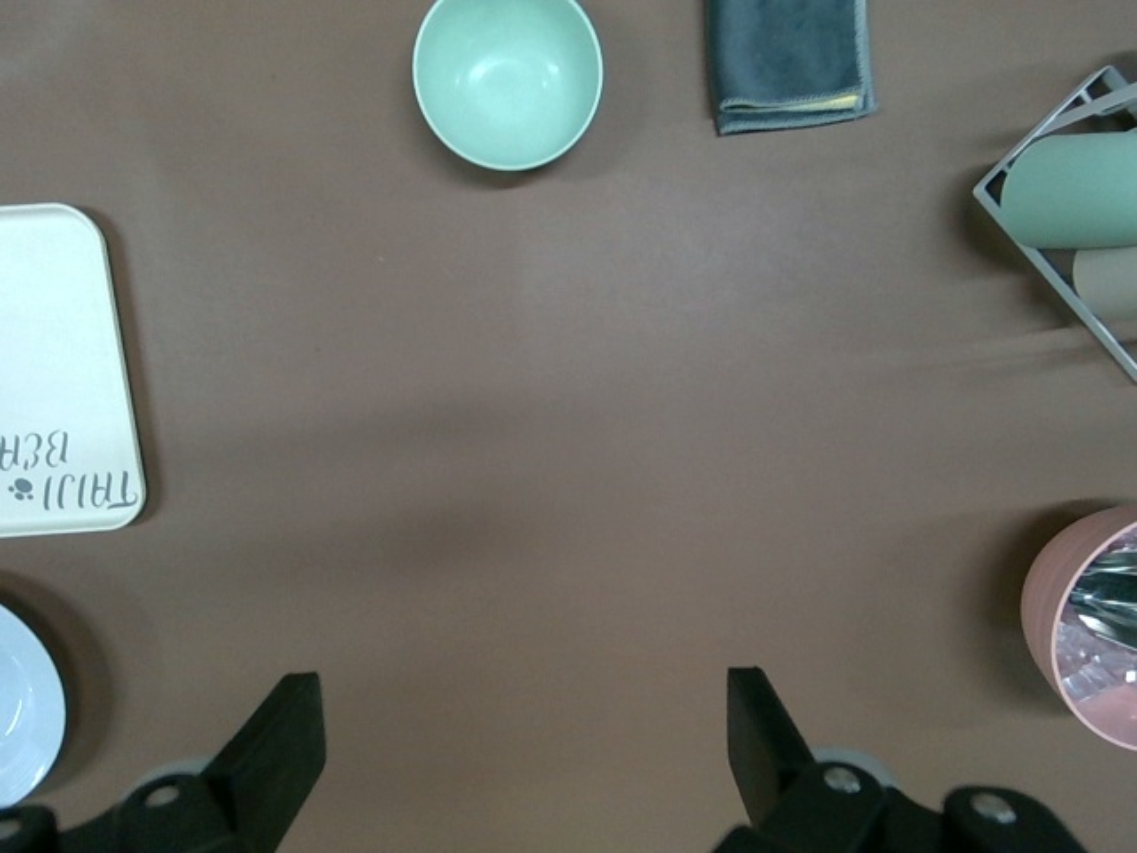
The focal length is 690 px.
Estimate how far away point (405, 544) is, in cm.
59.2
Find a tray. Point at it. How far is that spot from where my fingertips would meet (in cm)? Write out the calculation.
Where the fingertips would meet: pixel (527, 680), depth ≈ 16.4 cm
Tray: pixel (61, 358), depth ≈ 56.1 cm
Ahead = object depth − fingertip depth = 56.1 − 16.4 = 39.7 cm
Right of the fingertips ≈ -41.1 cm
Down from the fingertips ≈ -11.9 cm
Straight-line distance = √(ahead² + right² + down²) = √(39.7² + (-41.1)² + (-11.9)²) = 58.4 cm
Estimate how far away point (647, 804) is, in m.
0.631
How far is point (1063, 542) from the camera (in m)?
0.553
